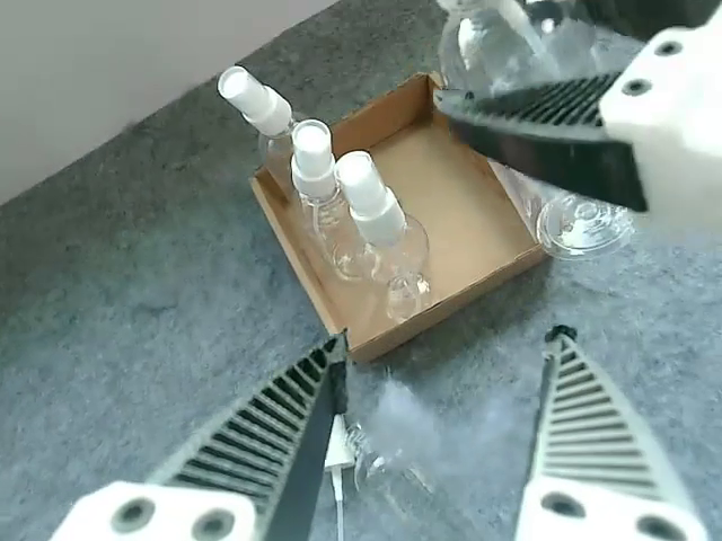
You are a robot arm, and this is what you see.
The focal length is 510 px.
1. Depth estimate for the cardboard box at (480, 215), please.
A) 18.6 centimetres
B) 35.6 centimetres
B
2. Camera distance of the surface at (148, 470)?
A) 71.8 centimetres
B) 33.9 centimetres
B
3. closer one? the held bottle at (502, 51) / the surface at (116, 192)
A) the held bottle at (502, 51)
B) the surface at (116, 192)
A
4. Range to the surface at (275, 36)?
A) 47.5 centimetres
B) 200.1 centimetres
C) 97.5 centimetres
A
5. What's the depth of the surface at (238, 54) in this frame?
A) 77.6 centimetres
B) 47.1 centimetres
B
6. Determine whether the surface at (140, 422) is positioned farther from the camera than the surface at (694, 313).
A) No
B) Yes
B
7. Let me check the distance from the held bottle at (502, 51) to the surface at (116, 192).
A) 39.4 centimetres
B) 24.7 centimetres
A
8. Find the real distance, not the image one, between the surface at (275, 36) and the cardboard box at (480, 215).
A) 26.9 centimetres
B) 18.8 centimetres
A
